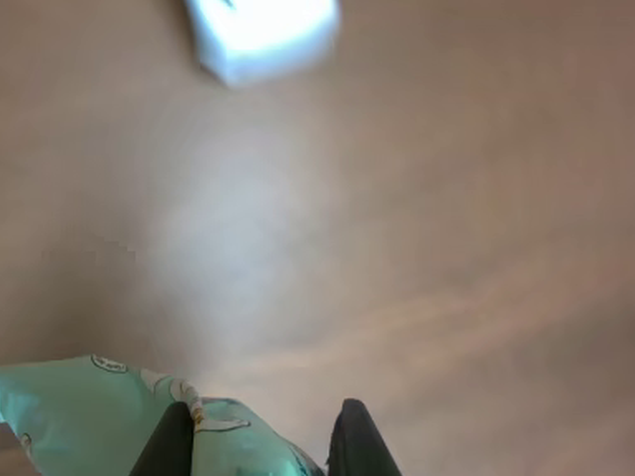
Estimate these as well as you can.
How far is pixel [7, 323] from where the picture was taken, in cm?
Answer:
I'd say 36.3 cm.
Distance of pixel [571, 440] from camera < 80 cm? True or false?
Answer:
true
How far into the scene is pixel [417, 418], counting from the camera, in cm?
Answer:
Around 44.0 cm.
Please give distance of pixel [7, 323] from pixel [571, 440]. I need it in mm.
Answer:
It's about 463 mm.
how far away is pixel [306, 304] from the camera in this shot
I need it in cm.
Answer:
Depth: 42.4 cm.
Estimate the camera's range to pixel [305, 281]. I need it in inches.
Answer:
The camera is 16.7 in from pixel [305, 281].
